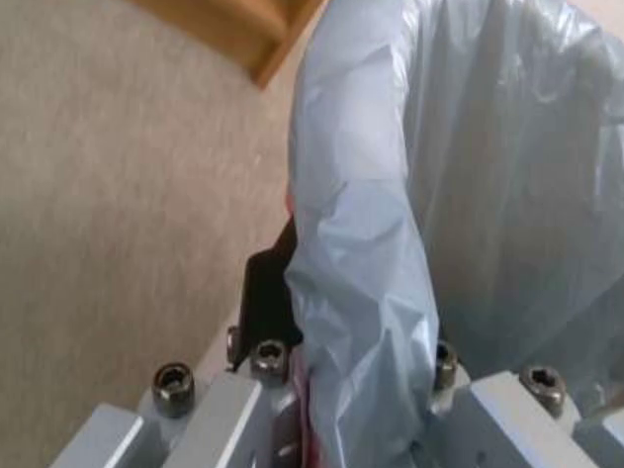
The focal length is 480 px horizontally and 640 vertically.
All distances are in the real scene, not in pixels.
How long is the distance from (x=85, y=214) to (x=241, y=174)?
0.502 feet

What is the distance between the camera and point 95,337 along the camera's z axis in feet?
1.107

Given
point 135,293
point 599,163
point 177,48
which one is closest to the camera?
point 599,163

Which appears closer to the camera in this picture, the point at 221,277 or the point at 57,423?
the point at 57,423

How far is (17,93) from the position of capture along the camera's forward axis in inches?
13.99

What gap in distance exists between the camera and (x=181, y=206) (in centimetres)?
41.4

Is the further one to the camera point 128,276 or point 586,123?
point 128,276

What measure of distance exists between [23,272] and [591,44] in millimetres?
340

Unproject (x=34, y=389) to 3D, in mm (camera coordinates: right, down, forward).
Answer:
(-184, 77, 303)

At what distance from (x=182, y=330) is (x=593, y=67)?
316 mm

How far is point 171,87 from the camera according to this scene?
0.445 meters

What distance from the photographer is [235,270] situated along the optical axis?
16.95 inches

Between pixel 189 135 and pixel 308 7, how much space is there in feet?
0.467

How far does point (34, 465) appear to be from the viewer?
0.290 m

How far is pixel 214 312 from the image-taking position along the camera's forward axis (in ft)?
1.323

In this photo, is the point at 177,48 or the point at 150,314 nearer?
the point at 150,314

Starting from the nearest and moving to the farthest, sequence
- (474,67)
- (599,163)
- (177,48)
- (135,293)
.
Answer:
1. (474,67)
2. (599,163)
3. (135,293)
4. (177,48)

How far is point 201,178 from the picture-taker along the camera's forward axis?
1.430ft

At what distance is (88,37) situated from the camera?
407 millimetres

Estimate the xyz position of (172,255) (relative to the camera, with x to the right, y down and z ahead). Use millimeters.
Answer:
(-117, 14, 395)

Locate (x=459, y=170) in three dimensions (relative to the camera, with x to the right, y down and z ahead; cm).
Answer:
(5.0, -1.6, 16.7)

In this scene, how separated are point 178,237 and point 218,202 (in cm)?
5.2

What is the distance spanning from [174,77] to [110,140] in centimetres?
8.9
